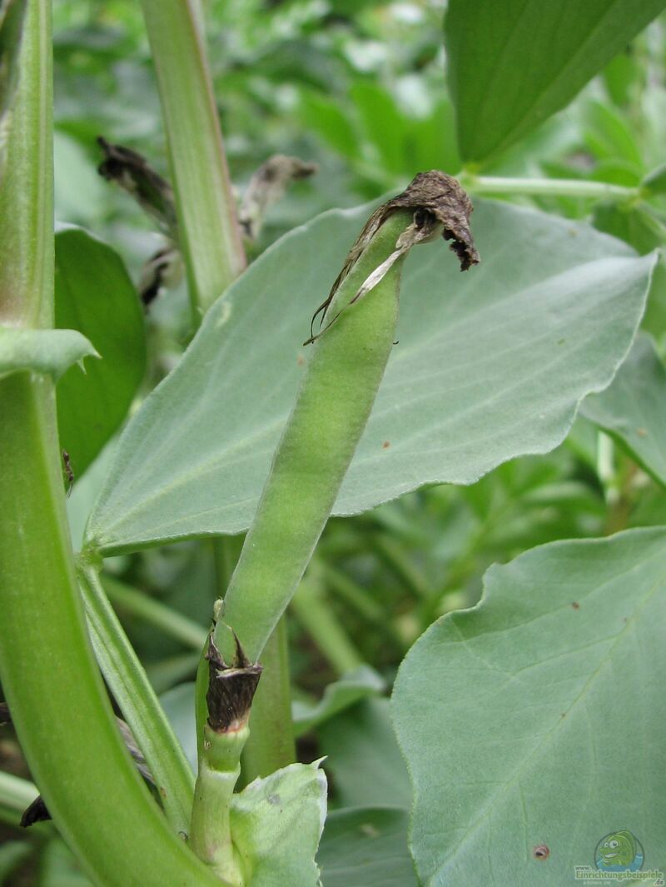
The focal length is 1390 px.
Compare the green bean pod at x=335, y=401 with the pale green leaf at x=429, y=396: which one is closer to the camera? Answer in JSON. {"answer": "green bean pod"}
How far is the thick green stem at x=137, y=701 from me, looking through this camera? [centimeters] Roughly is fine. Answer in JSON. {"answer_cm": 19}
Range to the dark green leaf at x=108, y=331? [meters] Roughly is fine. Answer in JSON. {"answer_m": 0.25}
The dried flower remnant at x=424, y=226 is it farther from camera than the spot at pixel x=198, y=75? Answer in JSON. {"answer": false}
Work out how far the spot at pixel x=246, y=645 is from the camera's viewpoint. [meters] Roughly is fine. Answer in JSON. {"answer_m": 0.18}
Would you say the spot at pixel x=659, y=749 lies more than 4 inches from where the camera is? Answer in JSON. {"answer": true}
